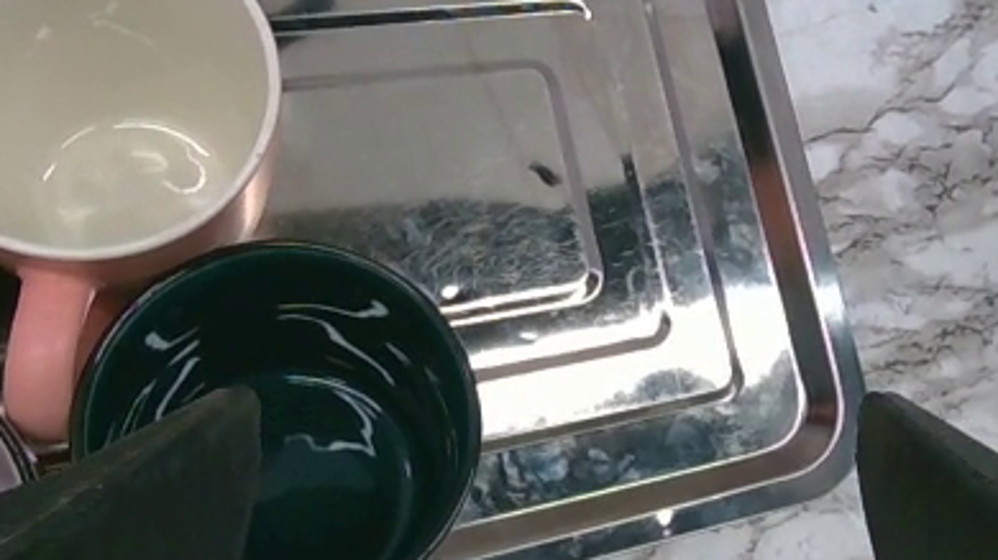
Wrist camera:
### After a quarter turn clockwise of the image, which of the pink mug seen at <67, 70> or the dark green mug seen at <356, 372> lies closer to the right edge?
the pink mug

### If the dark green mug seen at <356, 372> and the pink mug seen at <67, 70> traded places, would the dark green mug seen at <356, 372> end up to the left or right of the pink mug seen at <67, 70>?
left

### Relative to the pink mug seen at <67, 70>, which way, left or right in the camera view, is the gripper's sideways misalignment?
right

